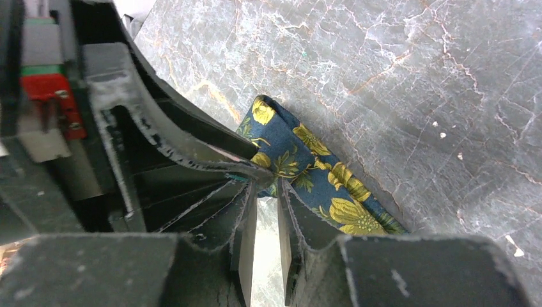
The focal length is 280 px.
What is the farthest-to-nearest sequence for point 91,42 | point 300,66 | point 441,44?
point 300,66 → point 441,44 → point 91,42

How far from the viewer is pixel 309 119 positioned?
0.20m

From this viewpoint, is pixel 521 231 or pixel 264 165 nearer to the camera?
pixel 521 231

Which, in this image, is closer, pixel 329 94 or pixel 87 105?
pixel 87 105

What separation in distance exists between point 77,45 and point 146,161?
0.134 feet

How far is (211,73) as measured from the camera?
29.3 cm

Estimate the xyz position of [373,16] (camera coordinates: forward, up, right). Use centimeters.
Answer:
(17.9, 9.0, 6.8)

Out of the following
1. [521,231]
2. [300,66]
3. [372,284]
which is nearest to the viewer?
[372,284]

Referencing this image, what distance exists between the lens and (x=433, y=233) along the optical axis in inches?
5.55

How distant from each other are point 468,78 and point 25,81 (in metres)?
0.18

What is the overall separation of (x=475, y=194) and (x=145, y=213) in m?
0.15

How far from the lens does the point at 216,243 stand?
70 mm

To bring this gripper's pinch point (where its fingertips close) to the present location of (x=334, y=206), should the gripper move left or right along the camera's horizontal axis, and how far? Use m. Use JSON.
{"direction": "right", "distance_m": 0.041}

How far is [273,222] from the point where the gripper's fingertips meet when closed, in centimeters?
7.1

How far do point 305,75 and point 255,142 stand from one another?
6.8 centimetres

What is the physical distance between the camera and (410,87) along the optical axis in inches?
6.23

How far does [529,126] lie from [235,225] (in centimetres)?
13.6

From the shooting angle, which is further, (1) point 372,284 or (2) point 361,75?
(2) point 361,75

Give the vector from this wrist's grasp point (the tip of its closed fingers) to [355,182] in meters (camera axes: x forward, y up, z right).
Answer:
(0.016, 0.000, 0.053)

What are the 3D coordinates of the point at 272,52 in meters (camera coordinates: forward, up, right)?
(0.236, 0.087, 0.003)

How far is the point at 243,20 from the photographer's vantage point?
0.882ft

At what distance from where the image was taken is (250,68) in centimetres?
25.2

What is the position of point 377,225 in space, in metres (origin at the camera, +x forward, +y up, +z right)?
(0.150, -0.039, 0.059)

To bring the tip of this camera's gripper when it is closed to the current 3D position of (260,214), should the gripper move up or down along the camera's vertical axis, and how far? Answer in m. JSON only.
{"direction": "down", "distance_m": 0.031}

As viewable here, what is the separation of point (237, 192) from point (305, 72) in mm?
123

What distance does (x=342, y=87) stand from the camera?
18.7cm

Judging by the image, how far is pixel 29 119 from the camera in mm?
59
